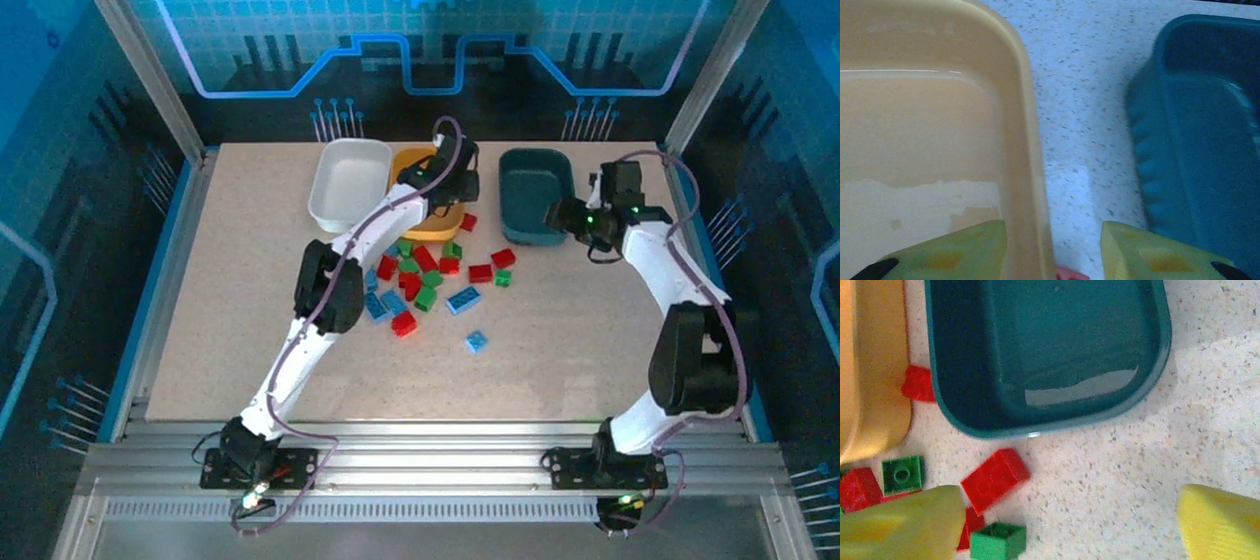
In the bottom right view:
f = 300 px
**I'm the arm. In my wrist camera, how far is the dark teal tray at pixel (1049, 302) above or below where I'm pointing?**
0.026 m up

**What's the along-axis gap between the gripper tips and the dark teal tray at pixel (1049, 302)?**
0.194 m

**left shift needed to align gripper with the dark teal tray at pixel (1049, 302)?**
yep

